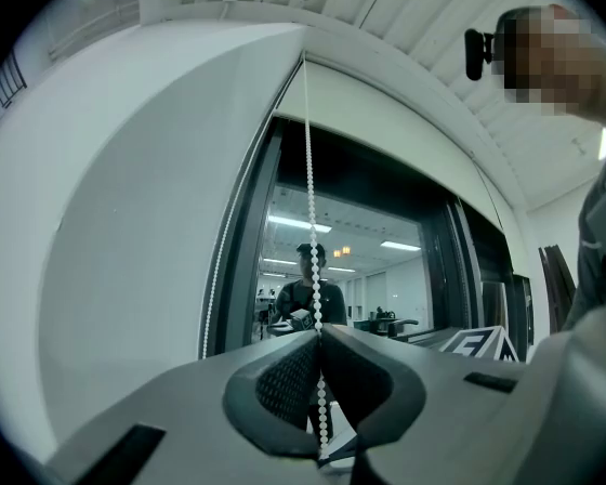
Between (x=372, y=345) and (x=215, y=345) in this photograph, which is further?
(x=215, y=345)

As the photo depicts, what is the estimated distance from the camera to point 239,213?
0.337 m

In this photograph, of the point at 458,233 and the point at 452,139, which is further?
the point at 452,139

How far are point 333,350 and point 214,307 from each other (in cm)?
23.2

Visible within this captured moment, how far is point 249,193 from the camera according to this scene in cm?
36.2

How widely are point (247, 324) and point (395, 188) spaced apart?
2.655 feet

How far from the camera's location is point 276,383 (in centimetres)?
5.9

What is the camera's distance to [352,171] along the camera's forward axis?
64.5 centimetres

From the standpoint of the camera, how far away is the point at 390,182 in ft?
2.210

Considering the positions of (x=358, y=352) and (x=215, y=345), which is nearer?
(x=358, y=352)

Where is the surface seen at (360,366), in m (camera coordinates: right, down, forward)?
(0.027, 0.060, 0.063)

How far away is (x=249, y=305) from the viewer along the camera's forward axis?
0.956 ft

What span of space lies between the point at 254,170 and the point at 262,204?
0.329ft

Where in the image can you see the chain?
(308, 170)

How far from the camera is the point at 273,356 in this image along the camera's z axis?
0.065 m

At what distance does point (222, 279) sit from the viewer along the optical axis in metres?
0.262

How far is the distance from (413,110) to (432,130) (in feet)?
0.648

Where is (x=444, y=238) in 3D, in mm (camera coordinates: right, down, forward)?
(647, -24, 595)
